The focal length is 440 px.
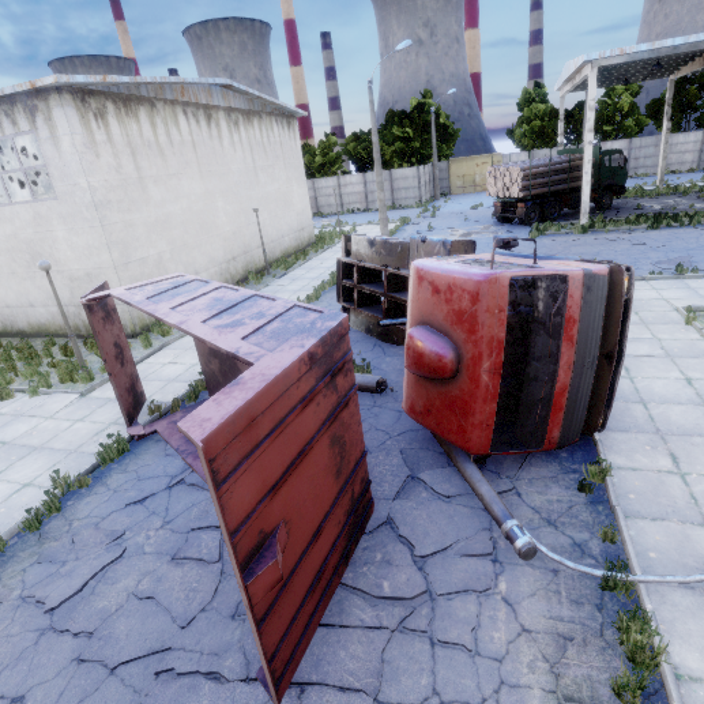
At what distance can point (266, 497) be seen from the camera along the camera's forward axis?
13.3ft

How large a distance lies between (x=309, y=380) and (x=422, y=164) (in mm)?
43377

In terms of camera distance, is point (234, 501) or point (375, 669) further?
point (375, 669)

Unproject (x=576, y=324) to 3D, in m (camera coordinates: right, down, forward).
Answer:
(3.29, -0.41, 6.29)

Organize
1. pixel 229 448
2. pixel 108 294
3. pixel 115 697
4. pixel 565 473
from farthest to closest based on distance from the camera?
1. pixel 108 294
2. pixel 565 473
3. pixel 115 697
4. pixel 229 448

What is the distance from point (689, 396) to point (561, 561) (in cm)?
512

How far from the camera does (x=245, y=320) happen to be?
5.65 m

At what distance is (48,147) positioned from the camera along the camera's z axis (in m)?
13.3

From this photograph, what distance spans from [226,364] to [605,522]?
22.7ft

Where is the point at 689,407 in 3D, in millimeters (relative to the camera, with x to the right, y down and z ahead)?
(6150, 994, 7868)

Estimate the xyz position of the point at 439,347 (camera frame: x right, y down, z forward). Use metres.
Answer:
(1.30, -0.08, 6.47)

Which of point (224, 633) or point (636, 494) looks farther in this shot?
point (636, 494)

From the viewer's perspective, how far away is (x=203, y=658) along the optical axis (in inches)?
197

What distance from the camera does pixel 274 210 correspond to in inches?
950

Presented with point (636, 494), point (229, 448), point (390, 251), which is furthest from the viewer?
point (390, 251)

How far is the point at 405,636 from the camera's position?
497cm

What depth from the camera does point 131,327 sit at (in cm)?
1543

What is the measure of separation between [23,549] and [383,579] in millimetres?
5531

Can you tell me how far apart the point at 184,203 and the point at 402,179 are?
95.2 feet

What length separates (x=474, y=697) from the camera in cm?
436

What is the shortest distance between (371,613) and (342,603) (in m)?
0.37

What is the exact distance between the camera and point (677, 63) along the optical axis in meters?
24.9

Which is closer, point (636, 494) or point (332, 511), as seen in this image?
point (332, 511)
